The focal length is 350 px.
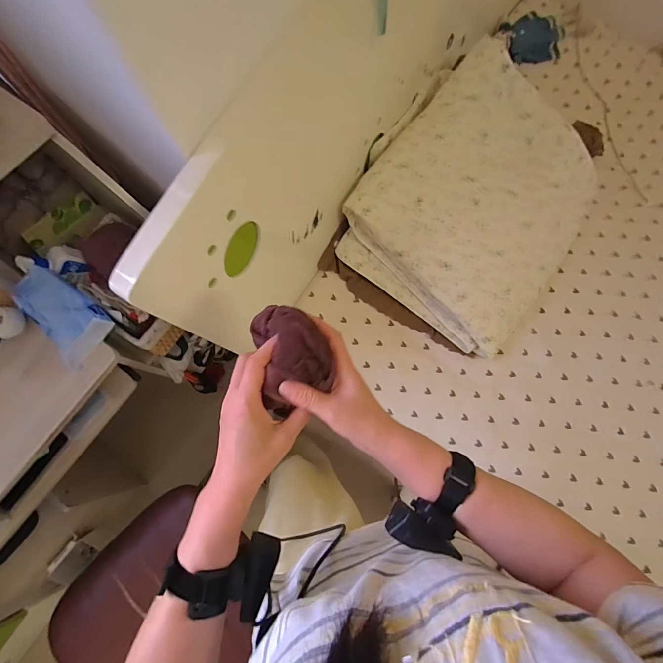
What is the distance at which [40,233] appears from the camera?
0.94 m

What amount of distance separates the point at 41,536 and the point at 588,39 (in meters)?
2.42

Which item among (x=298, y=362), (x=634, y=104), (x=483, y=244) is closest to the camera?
(x=298, y=362)

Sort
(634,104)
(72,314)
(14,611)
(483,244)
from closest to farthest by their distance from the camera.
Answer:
(72,314)
(483,244)
(14,611)
(634,104)

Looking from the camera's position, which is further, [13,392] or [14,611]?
[14,611]

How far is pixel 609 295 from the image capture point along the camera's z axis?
0.98 metres

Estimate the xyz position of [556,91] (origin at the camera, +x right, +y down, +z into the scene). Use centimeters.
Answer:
(78.0, -83.3, 121.1)

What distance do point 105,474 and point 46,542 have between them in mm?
200

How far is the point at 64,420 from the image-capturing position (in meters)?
0.65

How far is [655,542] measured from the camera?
2.635ft

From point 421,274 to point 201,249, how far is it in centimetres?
50.1

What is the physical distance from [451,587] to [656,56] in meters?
2.03

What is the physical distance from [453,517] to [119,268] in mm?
496

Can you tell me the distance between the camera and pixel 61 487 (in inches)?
37.94

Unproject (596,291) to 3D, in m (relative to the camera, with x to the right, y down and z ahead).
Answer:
(0.740, -0.113, 0.978)

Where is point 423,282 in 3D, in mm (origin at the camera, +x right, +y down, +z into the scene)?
(220, -117, 833)

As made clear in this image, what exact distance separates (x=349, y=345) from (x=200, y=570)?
635 millimetres

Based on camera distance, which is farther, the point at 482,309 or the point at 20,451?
the point at 482,309

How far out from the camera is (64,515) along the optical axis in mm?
983

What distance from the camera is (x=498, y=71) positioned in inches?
34.50

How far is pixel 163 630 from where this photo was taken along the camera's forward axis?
0.29 metres

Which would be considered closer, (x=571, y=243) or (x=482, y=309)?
(x=482, y=309)

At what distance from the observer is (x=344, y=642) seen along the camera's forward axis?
203mm
